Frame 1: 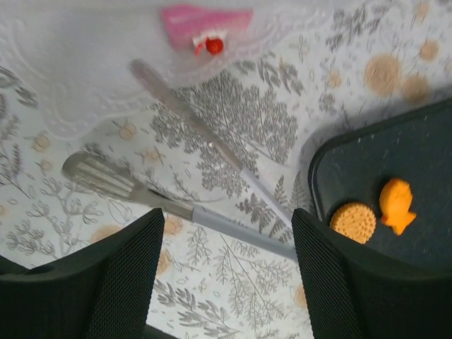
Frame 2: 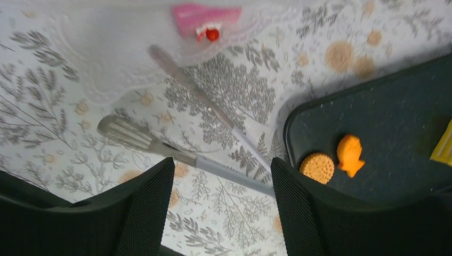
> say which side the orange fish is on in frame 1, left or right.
right
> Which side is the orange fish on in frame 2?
right
